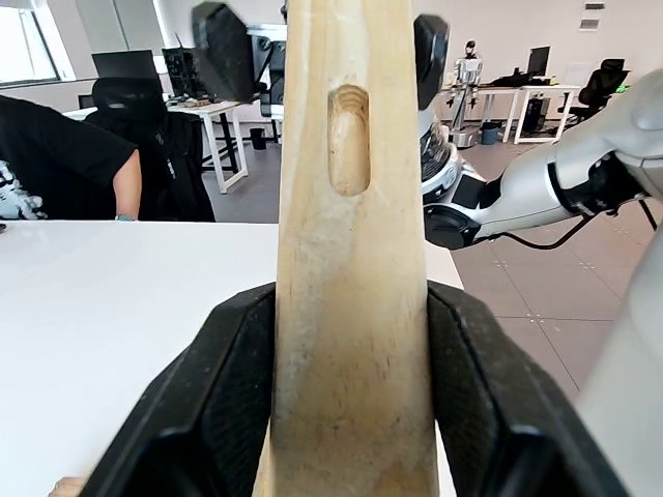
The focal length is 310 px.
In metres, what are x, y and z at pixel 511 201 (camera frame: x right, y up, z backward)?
(0.173, 0.067, -0.317)

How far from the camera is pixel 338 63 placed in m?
0.09

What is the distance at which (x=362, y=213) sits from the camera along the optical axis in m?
0.08

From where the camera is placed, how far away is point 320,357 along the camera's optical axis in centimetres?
7.6

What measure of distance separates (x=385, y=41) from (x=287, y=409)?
10.3 cm

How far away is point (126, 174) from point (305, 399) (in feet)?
3.50

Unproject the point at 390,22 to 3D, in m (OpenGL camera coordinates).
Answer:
(0.015, 0.072, -0.091)

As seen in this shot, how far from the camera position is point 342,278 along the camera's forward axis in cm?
7.8

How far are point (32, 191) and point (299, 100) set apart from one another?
1126mm

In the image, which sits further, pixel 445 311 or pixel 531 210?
pixel 531 210

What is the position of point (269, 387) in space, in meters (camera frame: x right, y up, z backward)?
(-0.017, -0.030, -0.077)

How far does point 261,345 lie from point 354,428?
3.0 cm

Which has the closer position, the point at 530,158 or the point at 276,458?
the point at 276,458

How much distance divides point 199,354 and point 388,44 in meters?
0.10

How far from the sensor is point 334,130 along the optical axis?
0.09m

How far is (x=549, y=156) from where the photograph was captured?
0.29 meters

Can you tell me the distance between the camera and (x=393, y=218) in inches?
3.19

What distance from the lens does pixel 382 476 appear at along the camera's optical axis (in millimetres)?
74

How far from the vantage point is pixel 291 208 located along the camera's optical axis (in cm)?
8.2

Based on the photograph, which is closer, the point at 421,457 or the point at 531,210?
the point at 421,457
